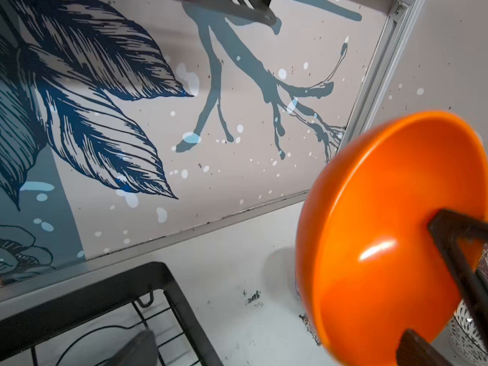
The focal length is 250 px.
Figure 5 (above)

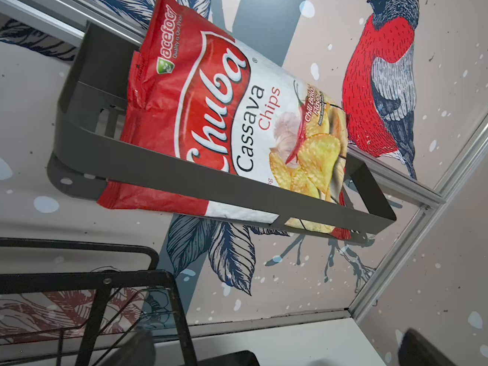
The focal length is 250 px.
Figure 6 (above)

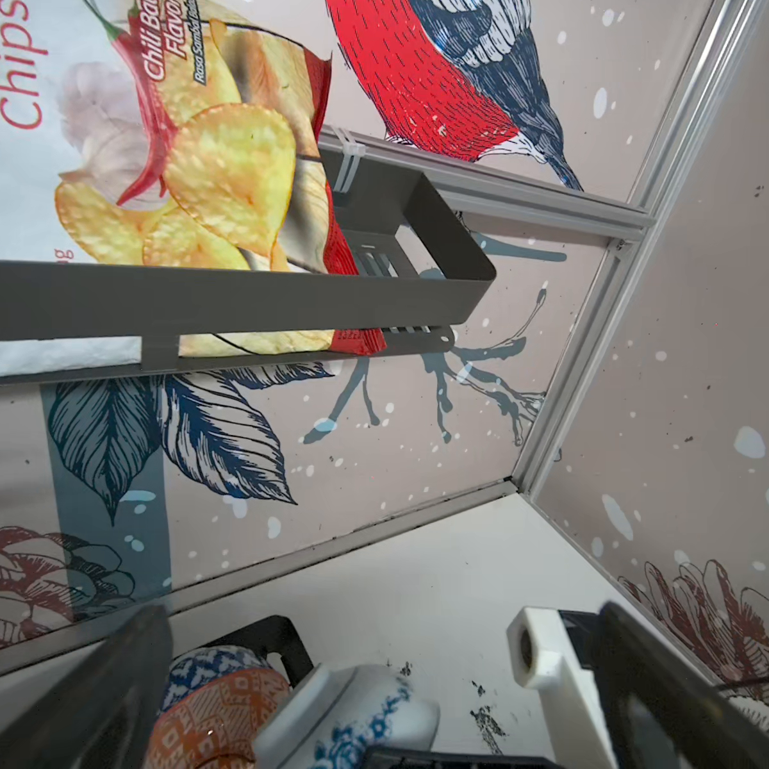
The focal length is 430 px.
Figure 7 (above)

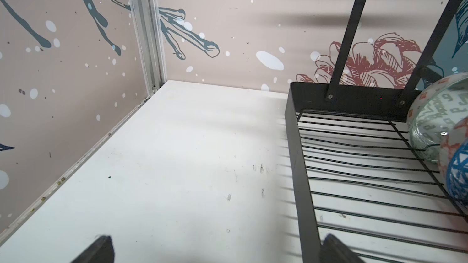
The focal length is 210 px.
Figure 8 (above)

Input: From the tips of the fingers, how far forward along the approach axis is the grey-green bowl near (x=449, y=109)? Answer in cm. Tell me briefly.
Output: 15.8 cm in the pointing direction.
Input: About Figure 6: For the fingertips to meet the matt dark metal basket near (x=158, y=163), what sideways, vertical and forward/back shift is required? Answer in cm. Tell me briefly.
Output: Estimate: 7.9 cm left, 3.0 cm up and 10.5 cm forward.
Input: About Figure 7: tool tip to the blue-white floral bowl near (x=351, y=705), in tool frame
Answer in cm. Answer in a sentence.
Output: Move 1.1 cm left, 13.4 cm down and 5.6 cm forward.
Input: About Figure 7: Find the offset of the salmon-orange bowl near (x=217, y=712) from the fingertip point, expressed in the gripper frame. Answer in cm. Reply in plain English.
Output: 12.5 cm left, 29.2 cm down and 13.6 cm forward, relative to the hand.
